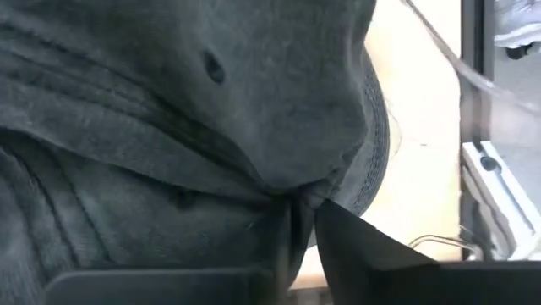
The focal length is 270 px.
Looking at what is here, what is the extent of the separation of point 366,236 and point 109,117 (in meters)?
0.123

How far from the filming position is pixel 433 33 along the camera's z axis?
19.3 cm

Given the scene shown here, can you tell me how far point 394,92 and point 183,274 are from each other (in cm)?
20.8

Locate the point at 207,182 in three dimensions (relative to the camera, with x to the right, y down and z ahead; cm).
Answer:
(-3.2, 1.3, 13.2)

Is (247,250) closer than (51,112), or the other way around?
(247,250)

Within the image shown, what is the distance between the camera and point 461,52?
0.642ft

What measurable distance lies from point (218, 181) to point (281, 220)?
2.31 inches

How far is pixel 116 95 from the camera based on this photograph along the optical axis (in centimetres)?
12.8

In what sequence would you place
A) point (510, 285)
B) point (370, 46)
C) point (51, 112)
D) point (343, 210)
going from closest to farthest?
point (510, 285) < point (343, 210) < point (51, 112) < point (370, 46)

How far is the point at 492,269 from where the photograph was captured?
35mm

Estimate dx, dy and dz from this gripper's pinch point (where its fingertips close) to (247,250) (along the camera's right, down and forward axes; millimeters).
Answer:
(-16, 3, -46)

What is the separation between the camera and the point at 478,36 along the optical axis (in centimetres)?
19.2

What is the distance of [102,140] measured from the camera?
12.8cm

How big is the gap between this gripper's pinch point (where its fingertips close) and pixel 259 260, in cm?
5.2

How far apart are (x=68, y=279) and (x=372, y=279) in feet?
0.169

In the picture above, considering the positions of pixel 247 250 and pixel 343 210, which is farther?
pixel 343 210

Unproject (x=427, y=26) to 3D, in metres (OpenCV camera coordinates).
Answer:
(0.110, -0.091, 0.193)

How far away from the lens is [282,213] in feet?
0.284

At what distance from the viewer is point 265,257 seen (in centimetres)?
6.0

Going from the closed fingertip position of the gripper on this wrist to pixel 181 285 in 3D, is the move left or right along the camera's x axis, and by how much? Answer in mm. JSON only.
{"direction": "left", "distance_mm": 22}

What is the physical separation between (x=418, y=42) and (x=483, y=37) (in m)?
0.044

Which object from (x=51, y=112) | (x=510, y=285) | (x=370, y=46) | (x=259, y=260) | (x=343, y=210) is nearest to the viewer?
(x=510, y=285)

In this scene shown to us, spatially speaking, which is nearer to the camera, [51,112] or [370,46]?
[51,112]

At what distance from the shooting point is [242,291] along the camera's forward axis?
35 millimetres

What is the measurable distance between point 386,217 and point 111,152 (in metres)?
0.206

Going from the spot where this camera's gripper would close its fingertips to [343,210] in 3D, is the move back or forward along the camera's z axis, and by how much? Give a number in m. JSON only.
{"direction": "back", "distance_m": 0.022}

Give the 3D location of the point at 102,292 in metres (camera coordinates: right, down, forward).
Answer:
(-0.023, 0.018, 0.036)
